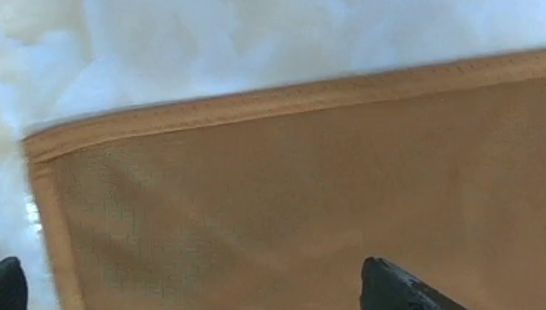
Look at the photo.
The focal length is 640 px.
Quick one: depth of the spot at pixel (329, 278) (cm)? 21.5 centimetres
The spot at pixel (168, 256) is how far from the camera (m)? 0.201 metres
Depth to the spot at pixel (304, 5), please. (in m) 0.178 metres
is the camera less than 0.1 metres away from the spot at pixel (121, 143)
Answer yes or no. No
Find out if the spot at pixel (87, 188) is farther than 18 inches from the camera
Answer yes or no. No
